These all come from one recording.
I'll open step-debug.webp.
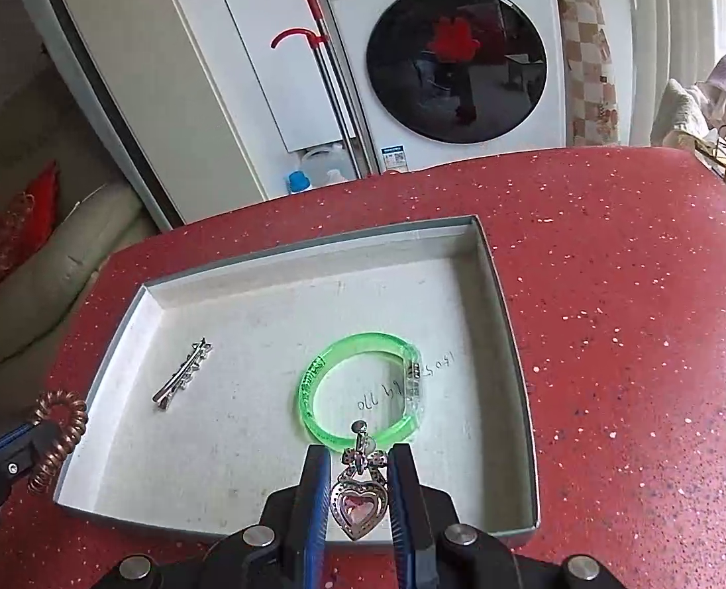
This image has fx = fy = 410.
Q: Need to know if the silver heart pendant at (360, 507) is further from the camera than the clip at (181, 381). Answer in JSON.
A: {"value": false}
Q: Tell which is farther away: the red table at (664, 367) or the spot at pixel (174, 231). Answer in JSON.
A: {"value": "spot at pixel (174, 231)"}
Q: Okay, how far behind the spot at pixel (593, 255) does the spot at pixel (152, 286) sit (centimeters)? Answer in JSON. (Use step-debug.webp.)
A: {"value_cm": 6.2}
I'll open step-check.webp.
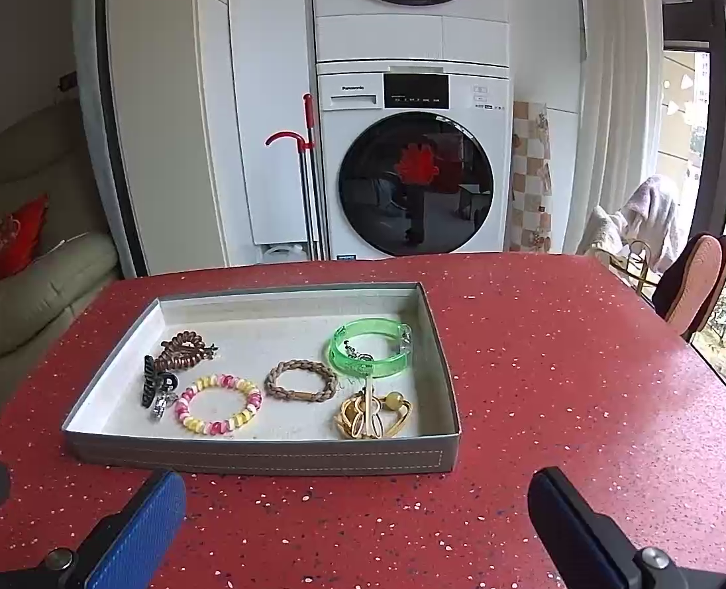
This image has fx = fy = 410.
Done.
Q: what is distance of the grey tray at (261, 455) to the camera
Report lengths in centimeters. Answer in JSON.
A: {"value_cm": 23.4}
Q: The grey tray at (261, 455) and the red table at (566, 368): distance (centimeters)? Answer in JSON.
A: {"value_cm": 27.4}
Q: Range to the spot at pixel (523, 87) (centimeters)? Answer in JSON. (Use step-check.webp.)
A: {"value_cm": 123.6}
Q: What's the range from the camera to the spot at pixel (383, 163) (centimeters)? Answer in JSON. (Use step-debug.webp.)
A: {"value_cm": 121.8}
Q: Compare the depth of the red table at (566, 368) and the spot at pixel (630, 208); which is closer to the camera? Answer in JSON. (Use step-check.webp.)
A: {"value": "red table at (566, 368)"}
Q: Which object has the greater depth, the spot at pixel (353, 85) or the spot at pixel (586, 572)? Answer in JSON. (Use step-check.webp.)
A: {"value": "spot at pixel (353, 85)"}
